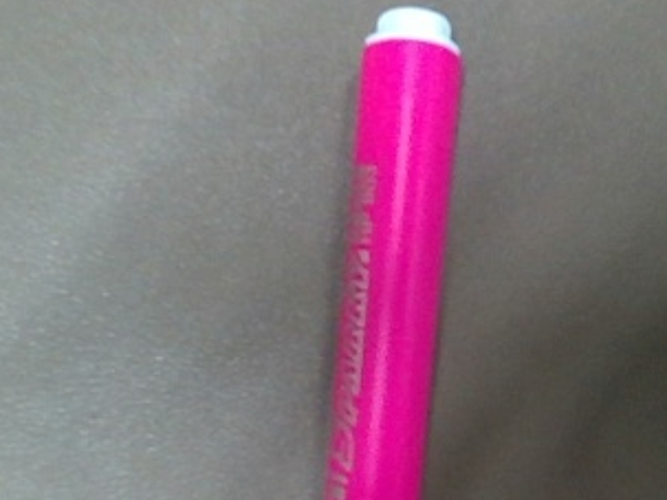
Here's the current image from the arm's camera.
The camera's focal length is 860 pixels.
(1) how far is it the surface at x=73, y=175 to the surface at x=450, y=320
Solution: Just about 66mm.
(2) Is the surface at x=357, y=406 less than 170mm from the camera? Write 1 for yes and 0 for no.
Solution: 1
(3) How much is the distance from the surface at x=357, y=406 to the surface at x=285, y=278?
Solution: approx 25mm
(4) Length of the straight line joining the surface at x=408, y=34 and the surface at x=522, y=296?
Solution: About 46mm.
